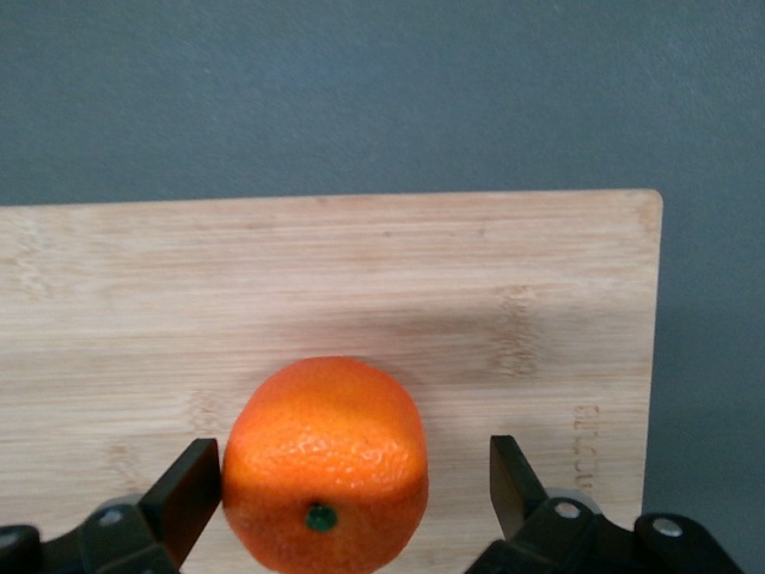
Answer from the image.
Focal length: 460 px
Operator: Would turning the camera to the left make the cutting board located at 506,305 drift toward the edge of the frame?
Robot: yes
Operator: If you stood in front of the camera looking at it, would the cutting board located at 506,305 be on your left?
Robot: yes
